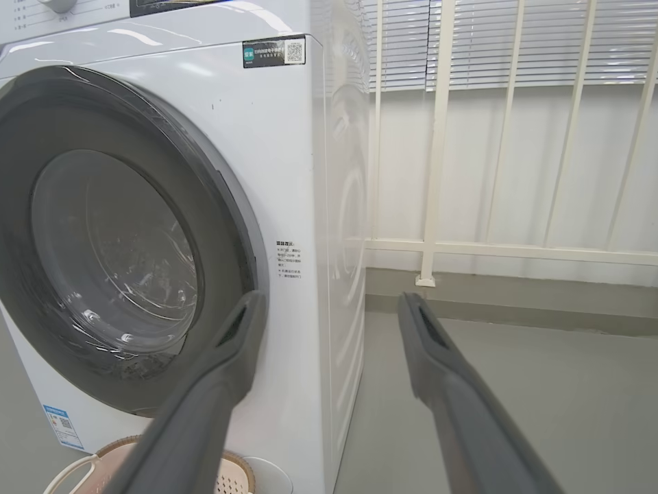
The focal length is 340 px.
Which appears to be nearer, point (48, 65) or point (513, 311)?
point (48, 65)

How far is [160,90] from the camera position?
1.230ft

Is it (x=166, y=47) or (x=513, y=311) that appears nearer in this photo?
(x=166, y=47)

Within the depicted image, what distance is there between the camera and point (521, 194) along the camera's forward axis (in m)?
1.247

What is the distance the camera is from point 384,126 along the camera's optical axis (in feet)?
4.303

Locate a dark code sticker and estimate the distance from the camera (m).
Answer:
(274,51), 0.338 m

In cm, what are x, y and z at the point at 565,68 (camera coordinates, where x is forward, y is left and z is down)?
(109.4, -74.0, -55.8)

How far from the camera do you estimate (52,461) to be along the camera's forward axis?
0.645 m

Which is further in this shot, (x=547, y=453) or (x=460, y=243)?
(x=460, y=243)

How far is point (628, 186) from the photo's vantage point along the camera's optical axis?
109.2 cm

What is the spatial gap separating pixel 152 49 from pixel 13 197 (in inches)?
12.13

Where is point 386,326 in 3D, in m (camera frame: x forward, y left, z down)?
(1.157, -0.200, 0.277)

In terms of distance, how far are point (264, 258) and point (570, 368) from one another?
3.192ft

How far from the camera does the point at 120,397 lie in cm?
50.3

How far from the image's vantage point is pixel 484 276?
4.543ft

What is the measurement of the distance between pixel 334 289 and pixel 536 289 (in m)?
1.099

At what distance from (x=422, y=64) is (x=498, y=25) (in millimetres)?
243

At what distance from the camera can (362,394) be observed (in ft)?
2.757
